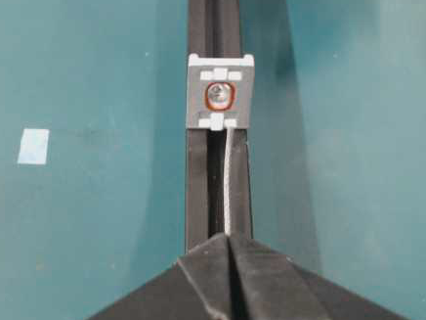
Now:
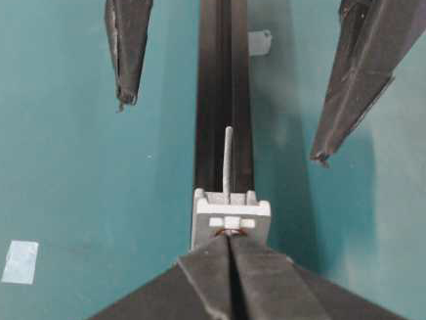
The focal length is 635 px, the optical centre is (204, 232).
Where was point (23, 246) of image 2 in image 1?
[36, 133]
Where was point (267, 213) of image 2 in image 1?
[253, 65]
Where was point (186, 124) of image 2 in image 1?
[180, 23]
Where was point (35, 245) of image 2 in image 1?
[46, 132]
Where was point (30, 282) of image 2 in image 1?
[44, 163]
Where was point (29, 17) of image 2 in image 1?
out of view
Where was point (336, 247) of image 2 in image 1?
[323, 124]
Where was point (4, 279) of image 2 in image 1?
[19, 161]
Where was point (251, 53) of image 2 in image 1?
out of view
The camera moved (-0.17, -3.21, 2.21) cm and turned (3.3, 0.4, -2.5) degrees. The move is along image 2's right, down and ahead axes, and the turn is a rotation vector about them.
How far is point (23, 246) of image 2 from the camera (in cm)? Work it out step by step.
Same point in image 1: (36, 133)
Lens distortion: small
Without the rotation = (36, 133) rotated by (-3.3, -0.4, 2.5) degrees = (36, 163)
Shift in y = 163 - 246 = -83 px
Pixels from centre = 163 - 232 = -69 px
Depth = (focal length × move down - pixels from centre × move ahead) / shift = (635 × (-3.21) - (-69) × 2.21) / (-83) = (-2038.35 - (-152.49)) / (-83) = -1885.86 / (-83) = 22.7 cm
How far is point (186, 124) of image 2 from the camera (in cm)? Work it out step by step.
Same point in image 1: (180, 23)
Lens distortion: small
Without the rotation = (180, 23) rotated by (-3.3, -0.4, 2.5) degrees = (184, 62)
Shift in y = 62 - 124 = -62 px
Pixels from centre = 62 - 232 = -170 px
Depth = (focal length × move down - pixels from centre × move ahead) / shift = (635 × (-3.21) - (-170) × 2.21) / (-62) = (-2038.35 - (-375.7)) / (-62) = -1662.65 / (-62) = 26.8 cm
